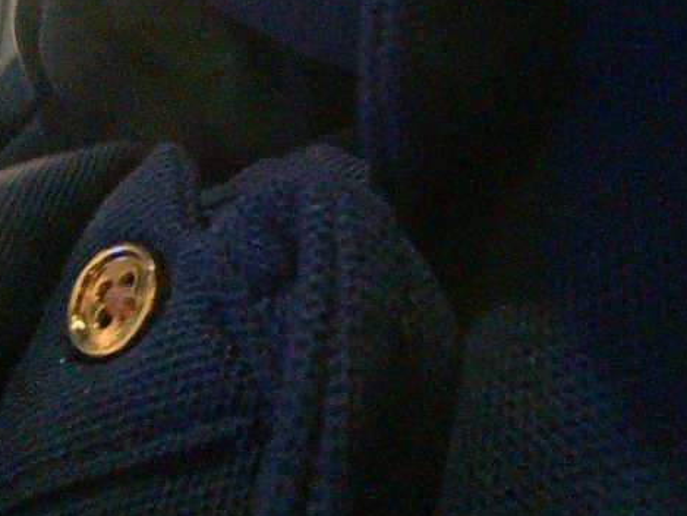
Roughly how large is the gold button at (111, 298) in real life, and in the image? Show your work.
Physical span ≈ 1.3 cm
Endpoints: (84, 355), (138, 246)
Span in the image = √((138 − 84)² + (355 − 246)²) = 122 px
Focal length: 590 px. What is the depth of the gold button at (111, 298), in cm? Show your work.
Distance = focal length × physical span ÷ span in the image = 590 × 1.3 ÷ 122 = 6.3 cm
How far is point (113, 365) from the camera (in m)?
0.062
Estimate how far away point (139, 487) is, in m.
0.058
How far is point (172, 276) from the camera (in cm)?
6.5
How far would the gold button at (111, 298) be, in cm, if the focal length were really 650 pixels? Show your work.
Distance = focal length × physical span ÷ span in the image = 650 × 1.3 ÷ 122 = 6.9 cm
